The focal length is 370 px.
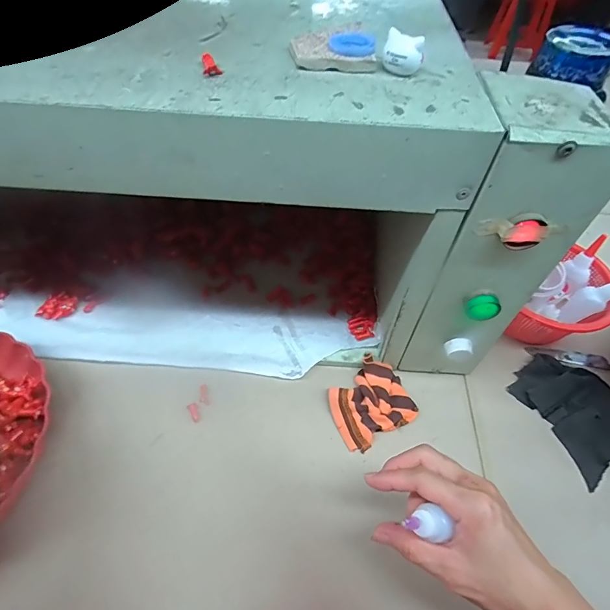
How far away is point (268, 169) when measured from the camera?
24.0 cm

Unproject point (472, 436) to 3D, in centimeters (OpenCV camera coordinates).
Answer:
(17.9, 14.1, 40.1)

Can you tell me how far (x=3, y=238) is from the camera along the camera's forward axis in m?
0.512

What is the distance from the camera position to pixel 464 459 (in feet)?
1.267

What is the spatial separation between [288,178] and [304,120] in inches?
1.53

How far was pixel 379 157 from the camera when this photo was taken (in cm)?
23.0

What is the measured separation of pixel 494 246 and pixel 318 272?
0.838 ft

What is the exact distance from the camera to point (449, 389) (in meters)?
0.425

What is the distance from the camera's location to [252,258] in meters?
0.516

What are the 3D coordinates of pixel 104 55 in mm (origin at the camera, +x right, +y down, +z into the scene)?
(-133, -166, 249)

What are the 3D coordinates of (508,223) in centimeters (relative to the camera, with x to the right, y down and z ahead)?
(13.9, -5.6, 25.7)

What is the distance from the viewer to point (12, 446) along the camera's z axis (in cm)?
34.1

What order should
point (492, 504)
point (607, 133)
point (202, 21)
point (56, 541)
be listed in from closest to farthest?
point (607, 133) → point (492, 504) → point (202, 21) → point (56, 541)

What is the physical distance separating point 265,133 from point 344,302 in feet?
0.914

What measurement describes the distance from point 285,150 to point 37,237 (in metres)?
0.454

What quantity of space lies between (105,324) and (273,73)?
34.5 centimetres

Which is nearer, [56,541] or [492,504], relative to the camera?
[492,504]

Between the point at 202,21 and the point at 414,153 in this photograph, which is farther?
the point at 202,21

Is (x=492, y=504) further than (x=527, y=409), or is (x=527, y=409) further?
(x=527, y=409)

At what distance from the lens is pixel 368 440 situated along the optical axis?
1.267 ft

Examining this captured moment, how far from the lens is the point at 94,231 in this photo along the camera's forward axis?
0.513 meters

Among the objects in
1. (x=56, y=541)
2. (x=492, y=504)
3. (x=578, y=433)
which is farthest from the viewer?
(x=578, y=433)

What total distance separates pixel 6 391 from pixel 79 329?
9.8 centimetres
